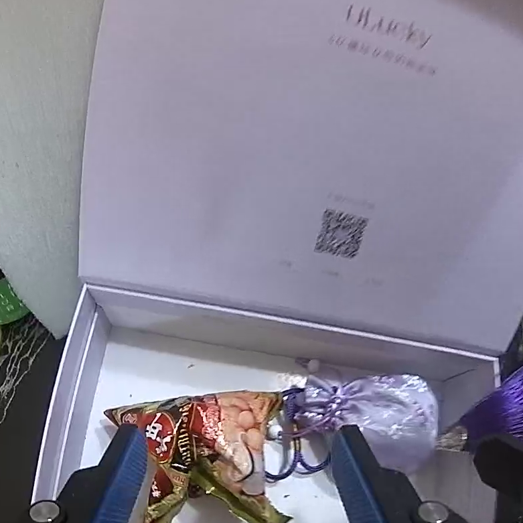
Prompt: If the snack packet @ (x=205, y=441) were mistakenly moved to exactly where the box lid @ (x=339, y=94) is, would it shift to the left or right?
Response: Right

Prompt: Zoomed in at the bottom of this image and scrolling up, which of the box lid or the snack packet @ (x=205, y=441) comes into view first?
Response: The snack packet

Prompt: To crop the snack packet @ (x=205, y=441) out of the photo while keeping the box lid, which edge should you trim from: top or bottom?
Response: Bottom

